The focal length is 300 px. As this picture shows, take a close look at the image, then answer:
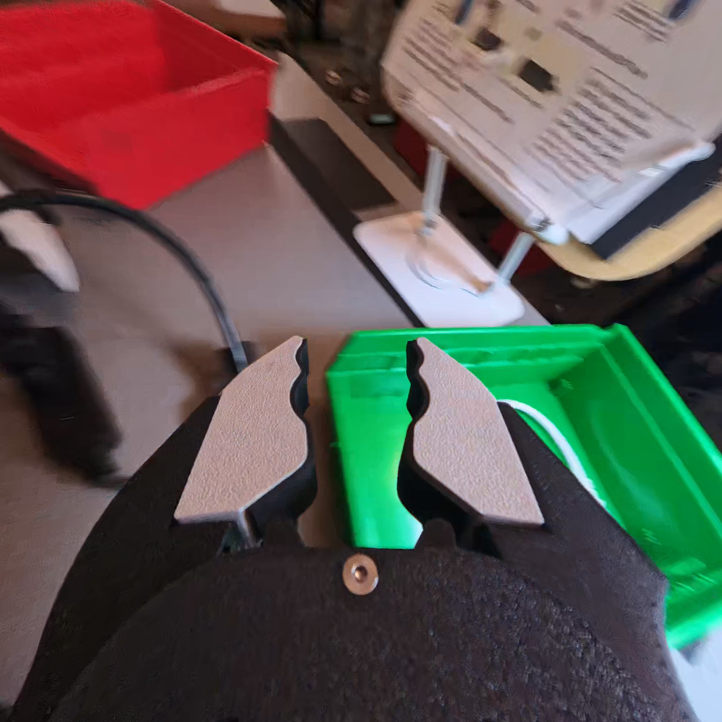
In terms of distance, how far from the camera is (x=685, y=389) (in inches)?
56.94

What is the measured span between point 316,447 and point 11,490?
8.57 inches

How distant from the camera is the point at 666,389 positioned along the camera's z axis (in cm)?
27.2

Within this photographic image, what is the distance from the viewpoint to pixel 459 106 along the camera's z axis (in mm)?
285

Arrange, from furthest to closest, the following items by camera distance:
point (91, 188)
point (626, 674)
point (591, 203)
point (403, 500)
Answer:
point (91, 188), point (591, 203), point (403, 500), point (626, 674)

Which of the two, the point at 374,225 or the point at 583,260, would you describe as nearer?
the point at 583,260

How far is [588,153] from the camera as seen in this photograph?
0.762ft

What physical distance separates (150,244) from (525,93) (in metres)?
0.40

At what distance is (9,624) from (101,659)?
260 millimetres

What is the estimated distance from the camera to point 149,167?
1.134 feet

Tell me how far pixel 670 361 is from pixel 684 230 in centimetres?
181.8

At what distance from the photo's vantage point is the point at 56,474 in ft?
0.75

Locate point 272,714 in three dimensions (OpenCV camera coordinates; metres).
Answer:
(-0.011, 0.043, 0.037)

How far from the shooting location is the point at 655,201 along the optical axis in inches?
8.44

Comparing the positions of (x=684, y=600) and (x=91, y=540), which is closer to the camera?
(x=91, y=540)

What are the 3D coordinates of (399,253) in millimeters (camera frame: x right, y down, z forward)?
(54, -152, 433)

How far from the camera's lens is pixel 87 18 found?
0.38 metres
